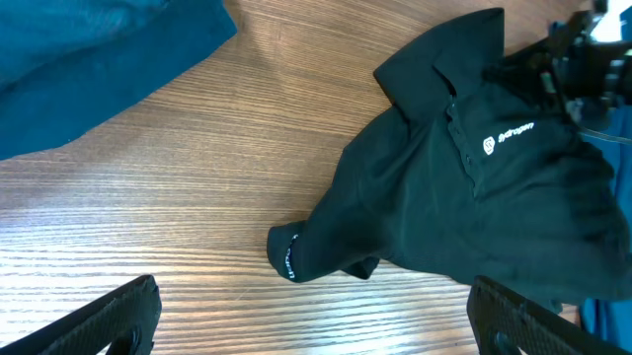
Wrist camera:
To be level with the black shirt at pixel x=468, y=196, the gripper must still advance twenty-seven centimetres.
